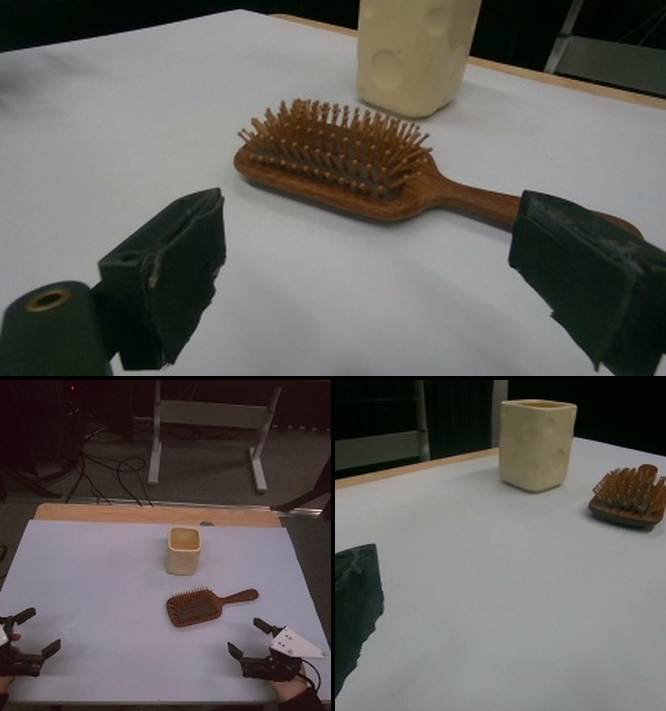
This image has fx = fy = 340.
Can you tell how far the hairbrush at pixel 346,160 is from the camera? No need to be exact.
207 mm

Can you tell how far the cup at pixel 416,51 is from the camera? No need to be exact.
264 mm

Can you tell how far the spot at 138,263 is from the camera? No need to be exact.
61 mm

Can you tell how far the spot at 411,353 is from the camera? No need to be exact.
145 mm

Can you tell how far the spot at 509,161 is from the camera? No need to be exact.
257 mm

